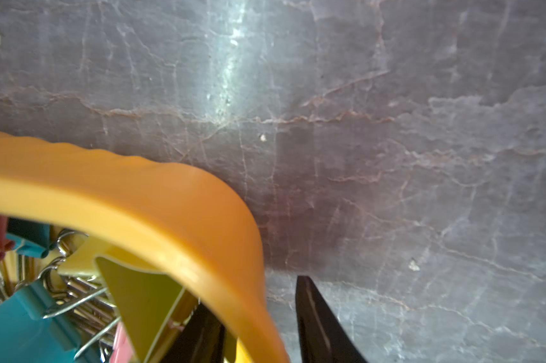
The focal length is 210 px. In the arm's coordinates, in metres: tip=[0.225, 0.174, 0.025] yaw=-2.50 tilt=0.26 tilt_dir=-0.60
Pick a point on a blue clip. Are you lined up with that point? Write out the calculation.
Blue clip: at (30, 235)
Where the gripper would land: (263, 265)
Gap right in the picture ~ -0.110 m
Gap up in the picture ~ 0.018 m
Picture right, in the arm's axes = (cos(yaw), sin(yaw)) = (cos(-2.50), sin(-2.50)) = (-0.801, -0.598)
Picture up, in the arm's axes = (-sin(yaw), cos(yaw)) = (0.598, -0.801)
Move = gap right * picture right + gap up * picture up = -0.110 * (-0.801, -0.598) + 0.018 * (0.598, -0.801) = (0.099, 0.051) m
New position = tip + move = (0.225, 0.174) + (0.099, 0.051) = (0.324, 0.225) m
Length of the move = sqrt(0.099**2 + 0.051**2) = 0.111 m
Lined up (within 0.02 m)? 0.111 >= 0.02, so no
